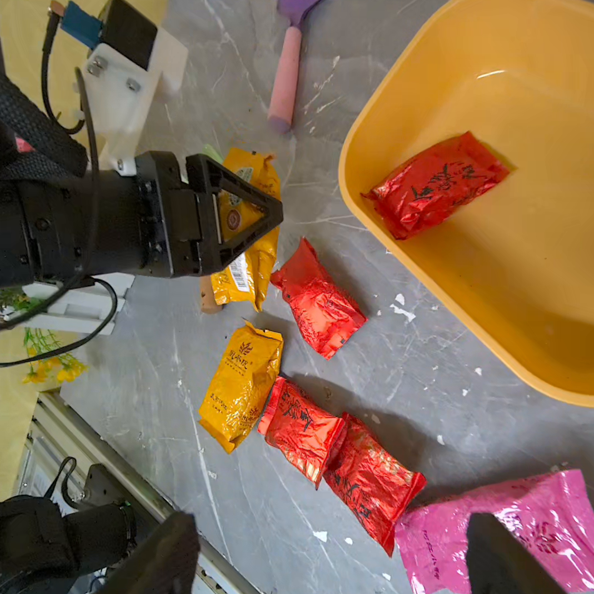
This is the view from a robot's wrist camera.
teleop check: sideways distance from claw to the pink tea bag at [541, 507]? 4.7 in to the right.
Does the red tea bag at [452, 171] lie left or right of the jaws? Right.
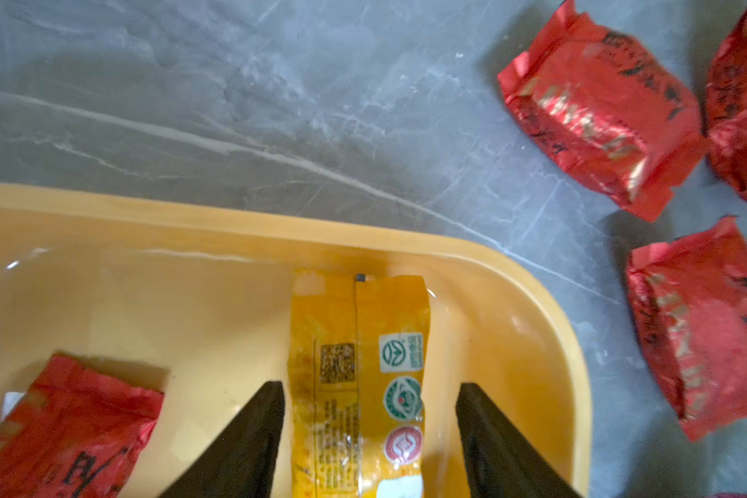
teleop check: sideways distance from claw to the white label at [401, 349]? 0.5 in to the right.
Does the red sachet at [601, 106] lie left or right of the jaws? Right.
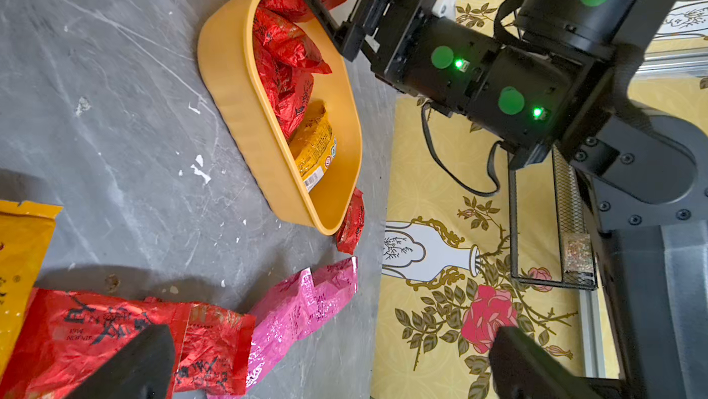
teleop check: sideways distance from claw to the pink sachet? 0.7 in to the left.
